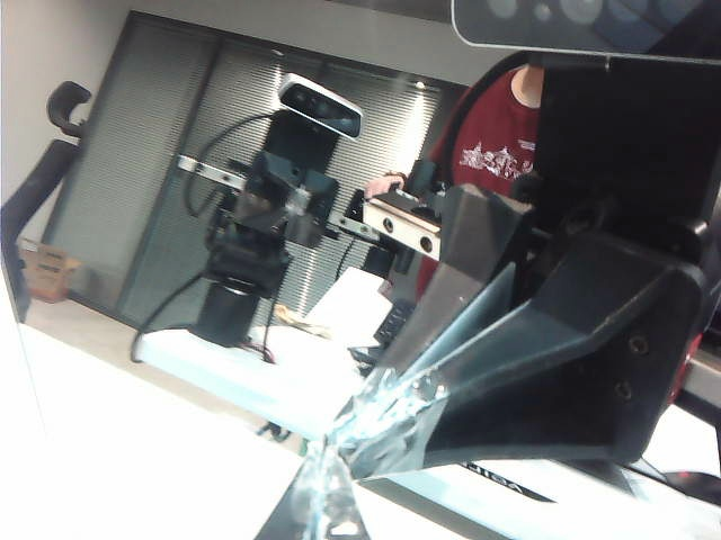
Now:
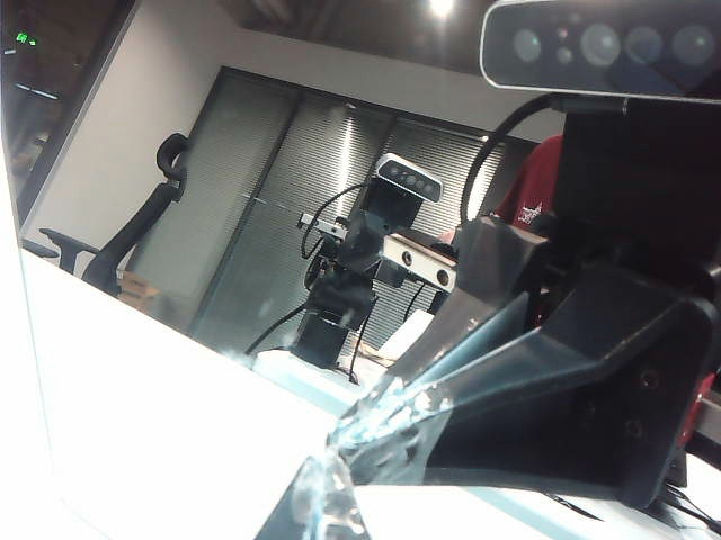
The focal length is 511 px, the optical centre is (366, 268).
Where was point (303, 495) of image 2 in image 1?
on the gripper
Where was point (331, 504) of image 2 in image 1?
on the gripper
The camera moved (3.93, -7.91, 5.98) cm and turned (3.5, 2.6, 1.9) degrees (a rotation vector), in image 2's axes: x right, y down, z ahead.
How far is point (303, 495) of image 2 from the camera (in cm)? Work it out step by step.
Same point in image 1: it moves with the camera, so can't triangulate
Depth ≈ 8.4 cm
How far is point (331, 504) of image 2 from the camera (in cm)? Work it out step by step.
Same point in image 1: it moves with the camera, so can't triangulate
Depth ≈ 8.2 cm
